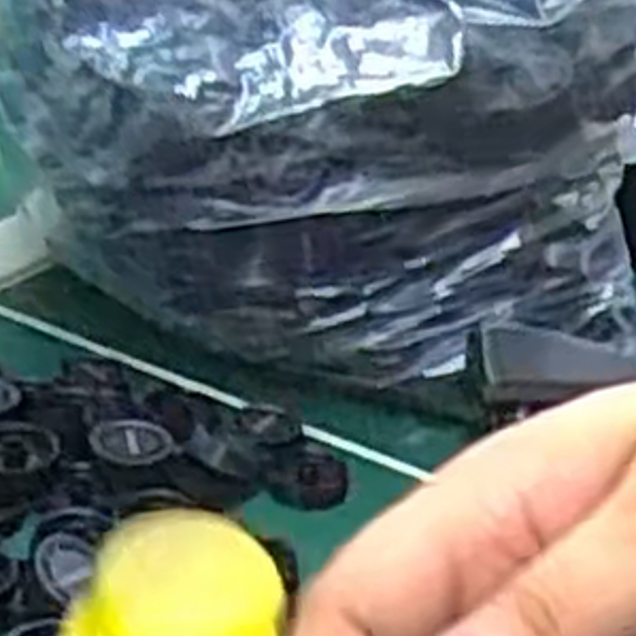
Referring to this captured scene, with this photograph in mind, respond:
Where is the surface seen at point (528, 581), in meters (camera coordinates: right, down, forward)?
(0.039, 0.049, 0.295)

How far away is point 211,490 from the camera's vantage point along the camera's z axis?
1.639 feet

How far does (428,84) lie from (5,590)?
8.00 inches

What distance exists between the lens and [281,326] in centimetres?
54.5

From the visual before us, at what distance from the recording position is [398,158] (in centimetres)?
51.4

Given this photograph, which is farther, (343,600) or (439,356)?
(439,356)

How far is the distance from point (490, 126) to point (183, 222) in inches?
4.19

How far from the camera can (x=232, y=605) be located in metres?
0.259

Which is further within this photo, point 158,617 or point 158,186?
point 158,186

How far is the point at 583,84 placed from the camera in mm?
525

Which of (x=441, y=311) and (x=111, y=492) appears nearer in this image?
(x=111, y=492)

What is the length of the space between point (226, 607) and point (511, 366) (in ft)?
0.914

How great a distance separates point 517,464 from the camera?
308 mm

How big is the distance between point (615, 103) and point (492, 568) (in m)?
0.277

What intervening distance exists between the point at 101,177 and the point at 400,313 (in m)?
0.111

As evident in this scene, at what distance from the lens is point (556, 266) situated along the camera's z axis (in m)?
0.555

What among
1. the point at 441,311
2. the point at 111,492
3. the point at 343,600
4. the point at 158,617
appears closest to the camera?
the point at 158,617

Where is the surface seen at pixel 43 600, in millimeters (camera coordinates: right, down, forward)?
(-73, 75, 432)

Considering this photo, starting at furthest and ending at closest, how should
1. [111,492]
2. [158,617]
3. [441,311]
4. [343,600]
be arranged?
[441,311] → [111,492] → [343,600] → [158,617]

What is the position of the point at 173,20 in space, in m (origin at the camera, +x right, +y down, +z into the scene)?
(-0.047, -0.096, 0.507)

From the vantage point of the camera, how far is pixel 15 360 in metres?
0.562

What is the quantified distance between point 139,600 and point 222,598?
0.013 m

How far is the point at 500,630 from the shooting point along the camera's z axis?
29.2 centimetres
